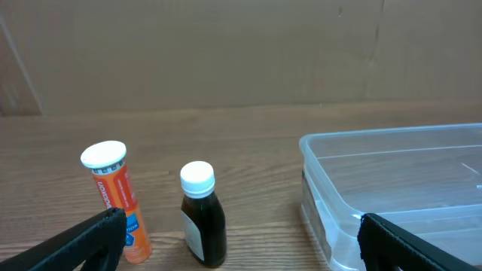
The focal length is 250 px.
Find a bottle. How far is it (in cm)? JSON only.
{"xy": [203, 214], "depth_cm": 22.0}
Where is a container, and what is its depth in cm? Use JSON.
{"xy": [102, 157], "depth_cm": 19.5}
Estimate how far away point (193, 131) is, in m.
0.508
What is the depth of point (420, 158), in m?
0.335
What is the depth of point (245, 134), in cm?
49.6
